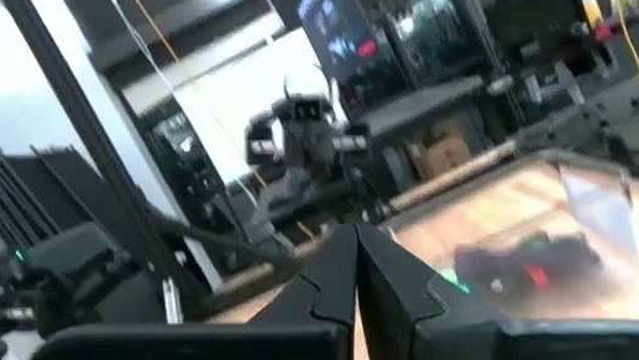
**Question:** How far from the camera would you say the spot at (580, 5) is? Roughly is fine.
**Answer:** 221 centimeters or so.

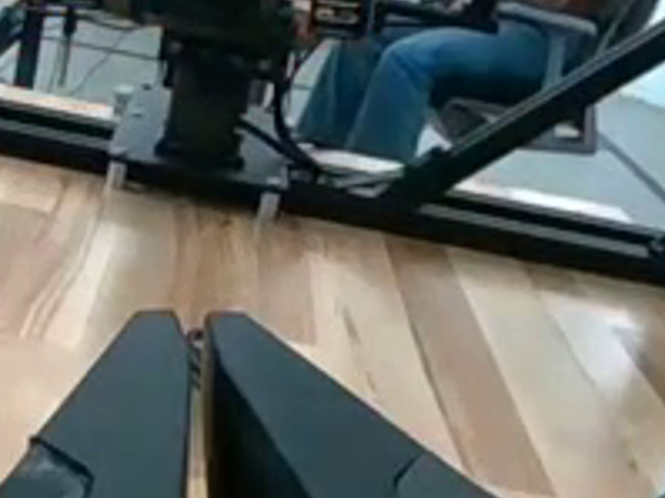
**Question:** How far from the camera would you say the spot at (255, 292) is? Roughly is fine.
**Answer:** 61 centimeters or so.

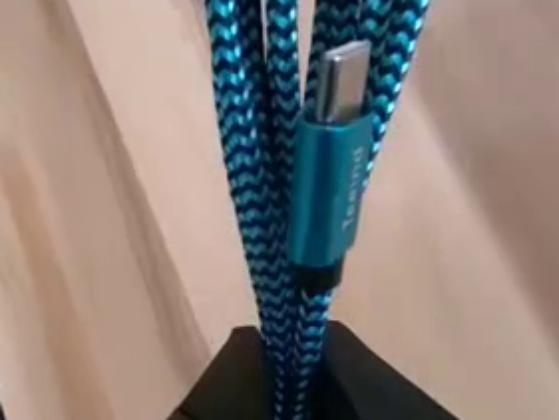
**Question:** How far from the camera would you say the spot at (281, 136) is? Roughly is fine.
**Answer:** 8 centimeters or so.

